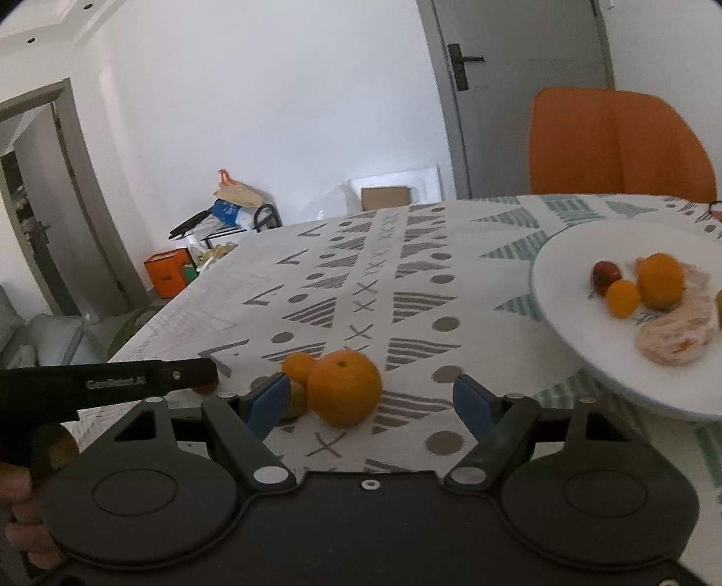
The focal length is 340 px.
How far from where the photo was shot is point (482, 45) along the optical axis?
1.147m

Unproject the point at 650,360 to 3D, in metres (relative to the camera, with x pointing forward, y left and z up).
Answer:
(0.147, -0.166, -0.037)

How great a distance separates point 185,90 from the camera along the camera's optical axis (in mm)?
1527

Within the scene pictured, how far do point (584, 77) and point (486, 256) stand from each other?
1.549m

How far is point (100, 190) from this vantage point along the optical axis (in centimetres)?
187.2

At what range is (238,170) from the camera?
5.831 ft

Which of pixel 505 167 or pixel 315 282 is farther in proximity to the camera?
pixel 505 167

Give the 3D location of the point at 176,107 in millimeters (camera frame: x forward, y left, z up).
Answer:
(1597, 1216, 1192)

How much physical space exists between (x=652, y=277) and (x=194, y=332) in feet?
1.286

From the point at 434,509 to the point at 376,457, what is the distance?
0.120 metres

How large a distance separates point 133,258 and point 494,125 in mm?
2674

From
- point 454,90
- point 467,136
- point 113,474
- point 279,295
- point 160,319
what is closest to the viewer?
point 113,474

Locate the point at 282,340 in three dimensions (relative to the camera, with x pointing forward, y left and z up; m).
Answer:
(0.259, 0.070, -0.033)

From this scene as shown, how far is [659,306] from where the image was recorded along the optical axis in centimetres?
17.0

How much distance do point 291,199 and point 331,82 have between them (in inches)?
27.61

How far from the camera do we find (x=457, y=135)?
142.1cm

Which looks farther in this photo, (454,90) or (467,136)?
(467,136)

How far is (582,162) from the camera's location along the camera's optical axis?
1.751ft

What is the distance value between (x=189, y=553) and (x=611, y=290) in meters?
0.243

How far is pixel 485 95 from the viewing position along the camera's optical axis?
4.204 feet

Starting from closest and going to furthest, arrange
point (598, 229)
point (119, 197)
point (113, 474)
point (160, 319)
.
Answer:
1. point (113, 474)
2. point (598, 229)
3. point (160, 319)
4. point (119, 197)

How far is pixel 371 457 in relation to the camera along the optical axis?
0.522 ft

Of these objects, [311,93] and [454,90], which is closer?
[454,90]
